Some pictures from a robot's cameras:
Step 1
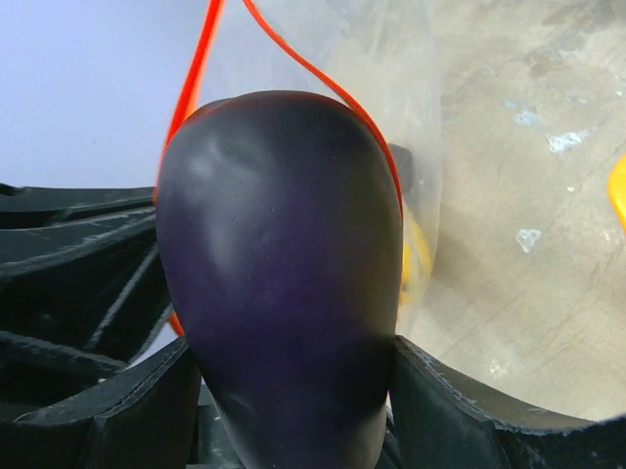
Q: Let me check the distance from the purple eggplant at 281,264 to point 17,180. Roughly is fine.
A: ~47 cm.
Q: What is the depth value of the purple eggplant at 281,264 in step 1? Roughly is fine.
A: ~10 cm.
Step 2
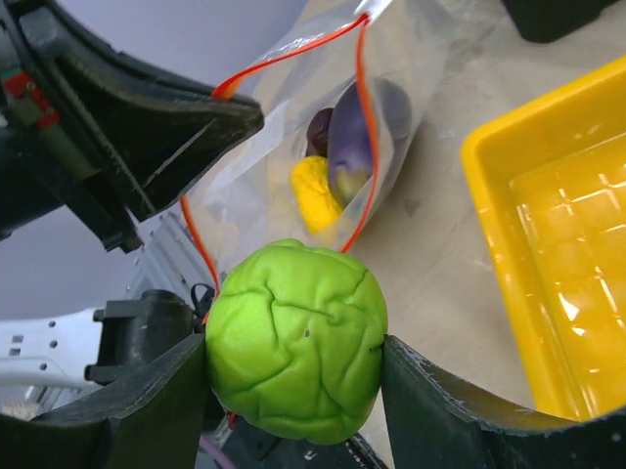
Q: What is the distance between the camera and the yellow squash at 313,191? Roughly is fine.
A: ~40 cm.
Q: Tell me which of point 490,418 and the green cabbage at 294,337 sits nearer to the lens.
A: Point 490,418.
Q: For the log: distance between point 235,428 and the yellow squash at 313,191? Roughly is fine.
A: ~25 cm.
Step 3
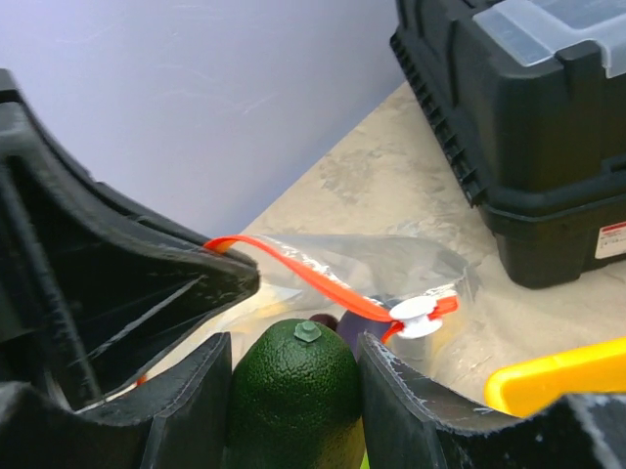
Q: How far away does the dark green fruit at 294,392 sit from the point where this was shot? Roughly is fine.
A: ~12 cm.
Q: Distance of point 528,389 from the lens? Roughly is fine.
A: ~28 cm.
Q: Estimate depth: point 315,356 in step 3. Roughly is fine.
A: ~12 cm.
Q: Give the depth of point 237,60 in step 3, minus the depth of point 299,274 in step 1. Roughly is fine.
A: 44 cm.
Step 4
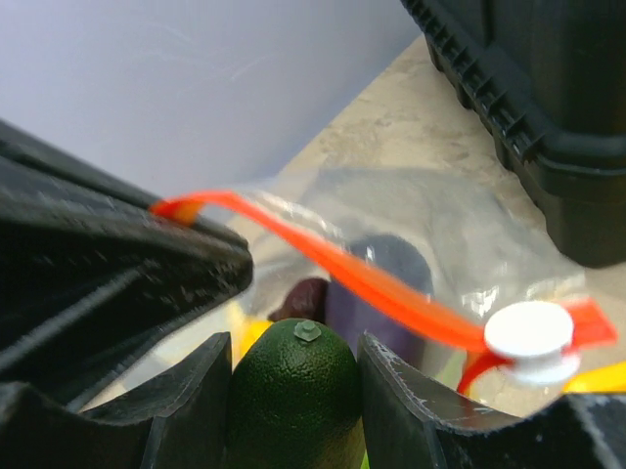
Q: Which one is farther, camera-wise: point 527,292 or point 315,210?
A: Point 315,210.
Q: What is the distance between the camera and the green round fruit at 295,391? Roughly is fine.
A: ~11 cm.
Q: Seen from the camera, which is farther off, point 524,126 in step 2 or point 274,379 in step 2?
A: Point 524,126 in step 2.
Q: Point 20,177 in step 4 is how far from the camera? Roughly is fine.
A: ~7 cm.
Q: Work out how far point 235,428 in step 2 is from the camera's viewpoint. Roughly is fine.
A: ~42 cm.
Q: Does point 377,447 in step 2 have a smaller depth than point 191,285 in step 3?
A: Nope.
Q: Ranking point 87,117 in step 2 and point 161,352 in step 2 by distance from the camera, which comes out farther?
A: Point 161,352 in step 2.
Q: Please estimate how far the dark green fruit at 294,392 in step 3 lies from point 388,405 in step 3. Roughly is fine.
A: ~3 cm.
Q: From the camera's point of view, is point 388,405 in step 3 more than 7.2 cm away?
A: Yep.
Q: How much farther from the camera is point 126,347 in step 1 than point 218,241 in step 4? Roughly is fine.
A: 6 cm.
